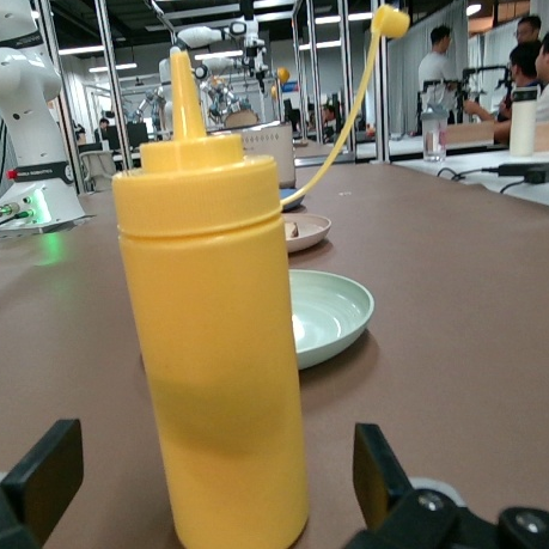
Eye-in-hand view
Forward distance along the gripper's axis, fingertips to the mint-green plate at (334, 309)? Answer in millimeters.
about 254 millimeters

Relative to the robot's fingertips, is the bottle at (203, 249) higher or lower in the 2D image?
higher

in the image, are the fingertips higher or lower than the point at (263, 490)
higher

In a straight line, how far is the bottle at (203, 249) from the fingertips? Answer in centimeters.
about 6.7 centimeters

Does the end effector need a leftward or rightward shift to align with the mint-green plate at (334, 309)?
right

